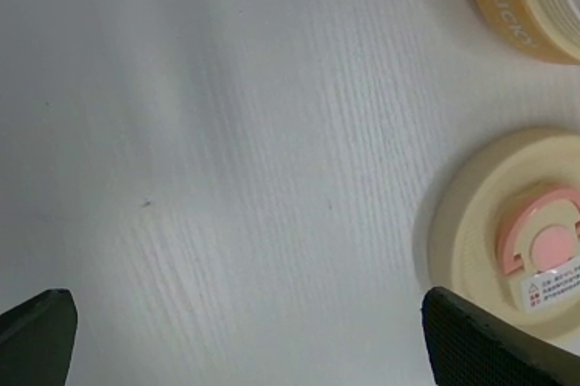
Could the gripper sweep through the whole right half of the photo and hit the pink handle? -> yes
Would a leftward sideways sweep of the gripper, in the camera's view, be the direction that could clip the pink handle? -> no
